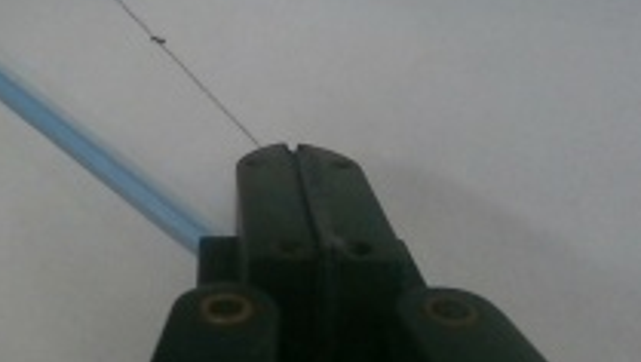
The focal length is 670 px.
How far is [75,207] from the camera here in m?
0.123

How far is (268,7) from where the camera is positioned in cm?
13.1

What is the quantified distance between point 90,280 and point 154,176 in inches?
0.89

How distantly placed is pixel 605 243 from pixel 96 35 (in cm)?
10.2

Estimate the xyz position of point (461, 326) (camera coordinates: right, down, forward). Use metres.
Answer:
(0.014, 0.014, 0.069)

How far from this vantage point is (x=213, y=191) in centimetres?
12.1

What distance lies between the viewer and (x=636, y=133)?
0.115 metres

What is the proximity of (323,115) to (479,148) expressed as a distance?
0.091ft

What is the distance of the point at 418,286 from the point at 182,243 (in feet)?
0.175

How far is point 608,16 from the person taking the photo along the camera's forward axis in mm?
122

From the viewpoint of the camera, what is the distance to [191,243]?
0.117m

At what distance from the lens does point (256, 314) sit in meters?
0.067

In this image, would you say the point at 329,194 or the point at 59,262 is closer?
the point at 329,194

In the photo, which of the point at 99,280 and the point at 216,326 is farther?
the point at 99,280

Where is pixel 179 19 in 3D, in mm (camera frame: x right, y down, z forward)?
(-29, -33, 133)

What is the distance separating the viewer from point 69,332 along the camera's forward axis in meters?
0.116

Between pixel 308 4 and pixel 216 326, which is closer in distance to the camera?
pixel 216 326

